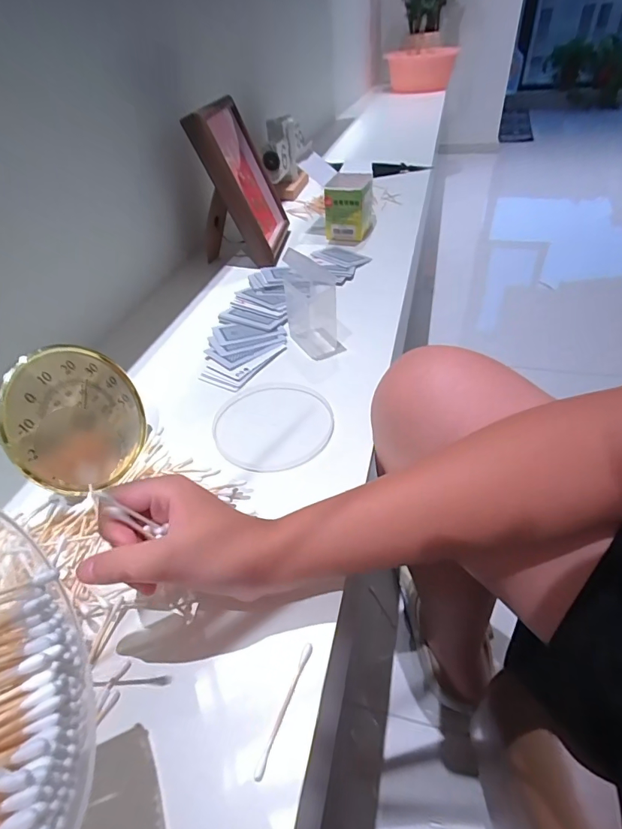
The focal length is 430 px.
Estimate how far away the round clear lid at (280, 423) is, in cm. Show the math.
Opposite edges: (212, 428), (334, 428)
Physical span ≈ 12.2 cm
Span in the image = 334 − 212 = 122 px
Distance = focal length × physical span / span in the image = 430 × 12.2 / 122 = 43.0 cm
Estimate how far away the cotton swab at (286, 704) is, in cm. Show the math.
Opposite edges: (310, 643), (255, 782)
Physical span ≈ 8.7 cm
Span in the image = √((310 − 255)² + (782 − 643)²) = 149 px
Distance = focal length × physical span / span in the image = 430 × 8.7 / 149 = 25.1 cm
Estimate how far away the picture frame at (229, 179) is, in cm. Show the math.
Opposite edges: (223, 96), (258, 267)
Physical span ≈ 28.1 cm
Span in the image = √((258 − 223)² + (267 − 96)²) = 175 px
Distance = focal length × physical span / span in the image = 430 × 28.1 / 175 = 69.0 cm
